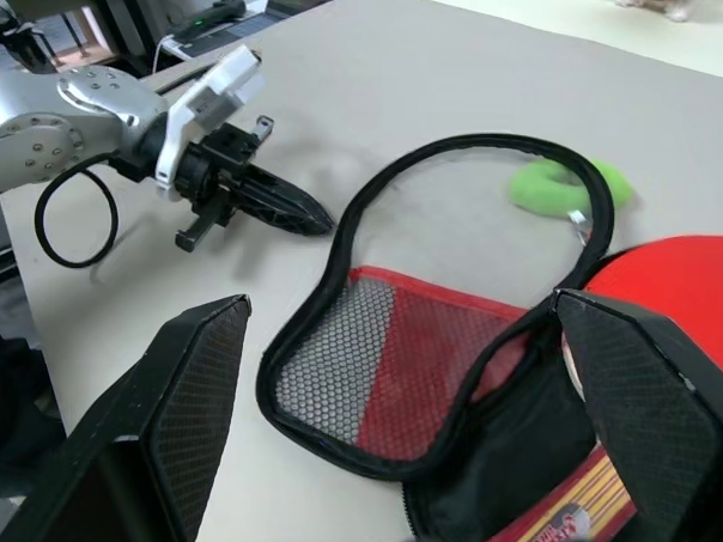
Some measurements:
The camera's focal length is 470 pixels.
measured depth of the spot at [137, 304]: 0.32 m
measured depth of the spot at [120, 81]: 0.32 m
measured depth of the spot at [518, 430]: 0.23 m
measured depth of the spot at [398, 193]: 0.37 m
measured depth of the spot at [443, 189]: 0.37 m
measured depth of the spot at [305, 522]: 0.22 m
